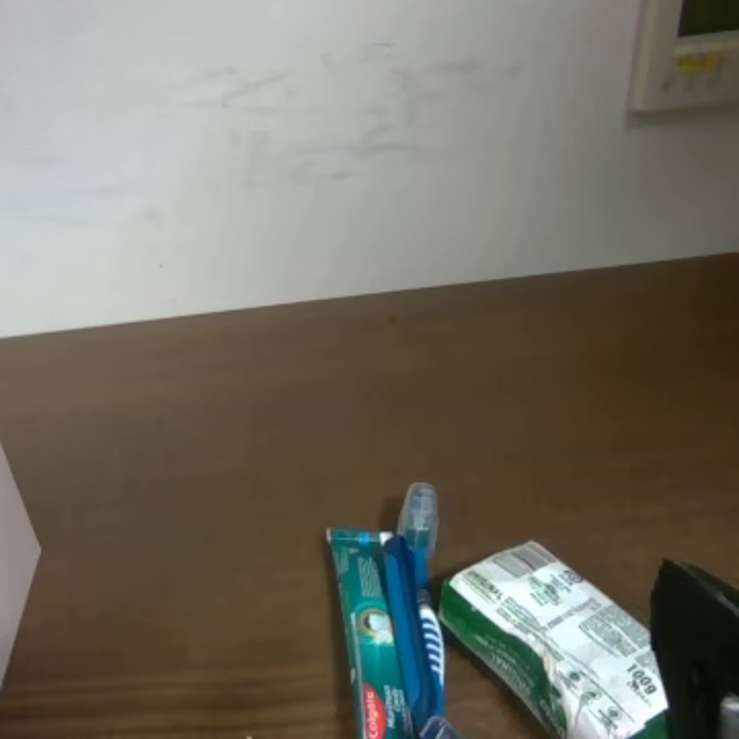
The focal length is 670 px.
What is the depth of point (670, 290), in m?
0.576
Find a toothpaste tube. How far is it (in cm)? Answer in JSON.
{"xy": [358, 545], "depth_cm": 32.8}
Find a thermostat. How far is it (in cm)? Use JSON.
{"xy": [719, 44], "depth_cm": 53.2}
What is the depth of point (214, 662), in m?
0.291
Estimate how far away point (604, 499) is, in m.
0.356
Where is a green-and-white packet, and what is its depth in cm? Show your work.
Position in the image: (563, 645)
Endpoints: (520, 695), (613, 602)
Apparent size = √((613 − 520)² + (695 − 602)²) = 132 px
True size ≈ 5.2 cm
Distance = focal length × true size / apparent size = 670 × 5.2 / 132 = 26.4 cm
